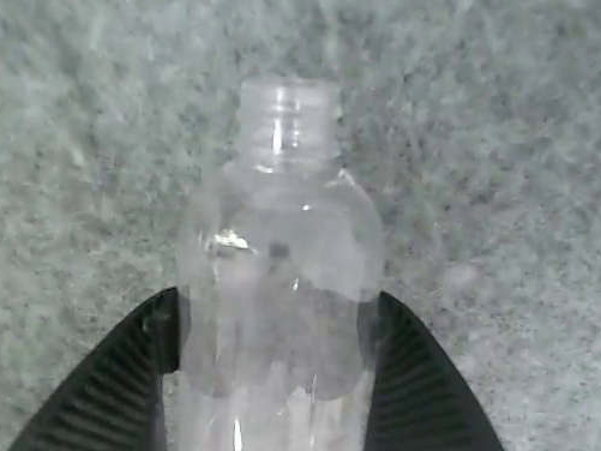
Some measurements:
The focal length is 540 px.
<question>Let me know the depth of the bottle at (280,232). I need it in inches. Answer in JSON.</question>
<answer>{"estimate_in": 5}</answer>
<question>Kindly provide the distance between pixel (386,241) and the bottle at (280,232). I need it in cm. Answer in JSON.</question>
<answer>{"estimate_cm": 3}</answer>
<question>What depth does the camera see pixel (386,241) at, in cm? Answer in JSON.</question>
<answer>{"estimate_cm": 13}</answer>
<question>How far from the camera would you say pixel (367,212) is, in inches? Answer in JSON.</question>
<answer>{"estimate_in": 5}</answer>
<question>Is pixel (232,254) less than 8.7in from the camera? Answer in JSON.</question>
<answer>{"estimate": true}</answer>
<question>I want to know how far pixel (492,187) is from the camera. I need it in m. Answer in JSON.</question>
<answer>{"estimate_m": 0.13}</answer>
